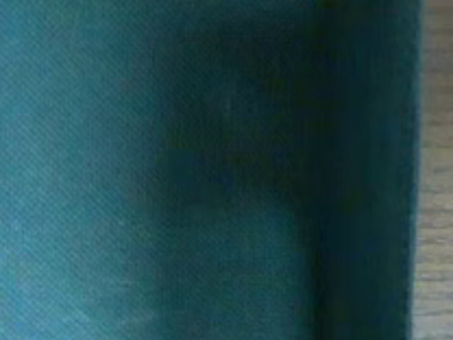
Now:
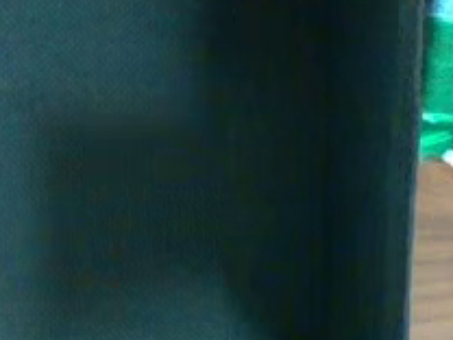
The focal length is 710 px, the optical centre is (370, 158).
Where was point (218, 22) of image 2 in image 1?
moved
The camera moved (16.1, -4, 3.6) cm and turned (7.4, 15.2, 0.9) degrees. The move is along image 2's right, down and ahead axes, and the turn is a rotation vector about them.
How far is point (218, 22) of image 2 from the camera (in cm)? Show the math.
Match in image 1: it moved, so can't triangulate
Depth ≈ 16.4 cm
